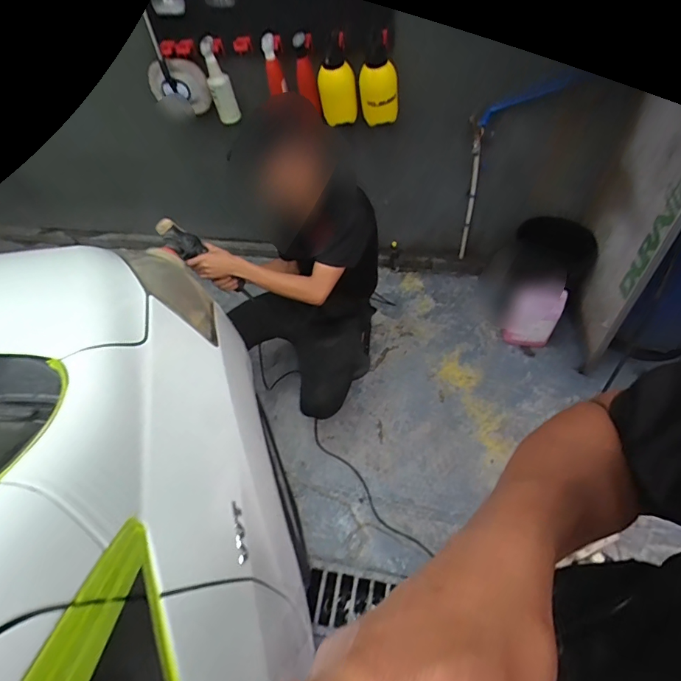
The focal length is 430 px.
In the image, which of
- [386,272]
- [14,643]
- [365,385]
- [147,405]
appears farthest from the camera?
[386,272]

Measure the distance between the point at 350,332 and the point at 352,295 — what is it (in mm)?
154

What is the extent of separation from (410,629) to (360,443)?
1558 millimetres

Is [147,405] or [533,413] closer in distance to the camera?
[147,405]

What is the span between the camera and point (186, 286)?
1024mm

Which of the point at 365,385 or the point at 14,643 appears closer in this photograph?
the point at 14,643

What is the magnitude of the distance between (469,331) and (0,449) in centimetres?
178.4

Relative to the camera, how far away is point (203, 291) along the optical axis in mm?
1112

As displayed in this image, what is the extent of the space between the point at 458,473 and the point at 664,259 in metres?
0.949

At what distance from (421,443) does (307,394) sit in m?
0.512

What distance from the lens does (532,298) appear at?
237.5 cm

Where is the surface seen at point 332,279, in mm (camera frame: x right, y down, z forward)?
(-25, -195, 1377)

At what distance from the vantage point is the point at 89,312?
0.760m

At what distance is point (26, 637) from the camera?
312mm

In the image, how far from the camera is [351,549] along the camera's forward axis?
1480 mm

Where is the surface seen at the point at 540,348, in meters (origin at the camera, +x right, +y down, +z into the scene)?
(0.839, 0.032, 1.798)

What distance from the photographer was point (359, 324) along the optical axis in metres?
1.694

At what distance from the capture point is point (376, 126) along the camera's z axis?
5.211ft

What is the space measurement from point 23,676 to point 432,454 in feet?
4.849

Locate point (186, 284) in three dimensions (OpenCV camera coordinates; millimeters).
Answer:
(-370, -135, 1028)

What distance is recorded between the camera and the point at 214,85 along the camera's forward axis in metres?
1.583

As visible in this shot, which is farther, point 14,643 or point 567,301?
point 567,301

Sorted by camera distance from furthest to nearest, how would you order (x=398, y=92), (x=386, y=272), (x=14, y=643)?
1. (x=386, y=272)
2. (x=398, y=92)
3. (x=14, y=643)
